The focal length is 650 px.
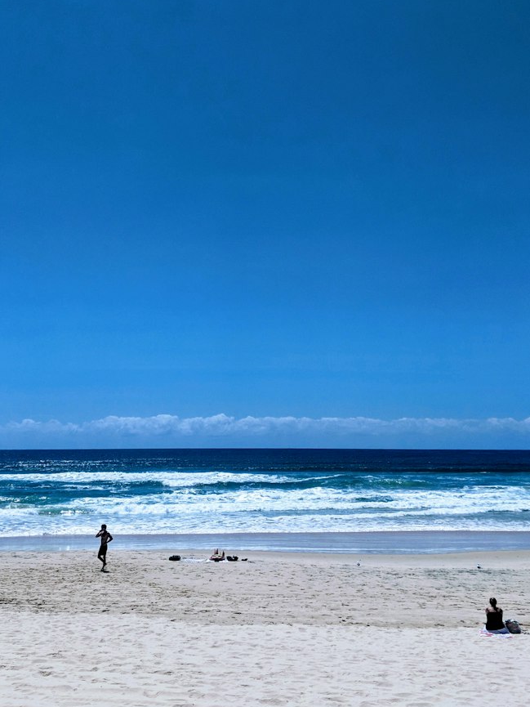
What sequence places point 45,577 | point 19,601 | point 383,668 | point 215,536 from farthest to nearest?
point 215,536
point 45,577
point 19,601
point 383,668

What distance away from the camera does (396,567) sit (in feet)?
60.8

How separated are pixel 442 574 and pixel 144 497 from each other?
81.3 feet

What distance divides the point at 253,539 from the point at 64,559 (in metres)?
7.95

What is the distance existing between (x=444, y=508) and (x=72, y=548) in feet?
68.5

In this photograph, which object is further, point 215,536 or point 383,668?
point 215,536

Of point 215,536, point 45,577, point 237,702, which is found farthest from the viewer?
point 215,536

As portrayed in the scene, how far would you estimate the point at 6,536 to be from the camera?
25.5 meters

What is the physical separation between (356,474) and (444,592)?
1628 inches

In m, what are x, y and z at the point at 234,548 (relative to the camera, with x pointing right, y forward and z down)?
(-1.06, 22.63, 6.62)

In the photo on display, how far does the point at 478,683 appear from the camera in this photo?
769 cm

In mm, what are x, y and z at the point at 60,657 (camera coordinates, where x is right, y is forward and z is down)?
(-2590, 8377, 3820)

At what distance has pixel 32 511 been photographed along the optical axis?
3346 centimetres

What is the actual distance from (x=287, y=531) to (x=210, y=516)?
6.12 m

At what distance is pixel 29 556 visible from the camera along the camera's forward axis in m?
20.0

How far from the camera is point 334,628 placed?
1070cm

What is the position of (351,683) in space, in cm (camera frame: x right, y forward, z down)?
(94, 752, 364)

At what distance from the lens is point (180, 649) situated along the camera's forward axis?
8990 mm

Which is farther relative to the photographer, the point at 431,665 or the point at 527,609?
the point at 527,609

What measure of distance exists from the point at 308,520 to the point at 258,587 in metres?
15.3

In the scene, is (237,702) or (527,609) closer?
(237,702)

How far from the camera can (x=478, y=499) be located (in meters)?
39.6

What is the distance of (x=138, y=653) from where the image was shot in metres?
8.70
